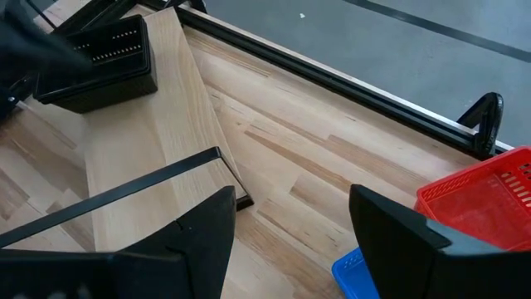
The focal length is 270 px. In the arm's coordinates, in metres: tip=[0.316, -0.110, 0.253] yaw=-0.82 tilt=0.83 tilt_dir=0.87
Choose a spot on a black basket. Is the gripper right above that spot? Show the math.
Black basket: at (104, 64)
Going straight down, the gripper lands at: (307, 256)
Error right in the picture ≈ -0.275 m
Error up in the picture ≈ 0.250 m
Picture right, in the arm's axes = (cos(yaw), sin(yaw)) = (cos(-0.82), sin(-0.82)) = (0.682, -0.731)
Picture up, in the arm's axes = (-sin(yaw), cos(yaw)) = (0.731, 0.682)
Move = error right × picture right + error up × picture up = -0.275 × (0.682, -0.731) + 0.250 × (0.731, 0.682) = (-0.005, 0.372) m
Goal = tip + move = (0.316, -0.110) + (-0.005, 0.372) = (0.311, 0.262) m
Distance to move = √((-0.005)² + 0.372²) = 0.372 m
Lined up (within 0.02 m)? 0.372 ≥ 0.02, so no
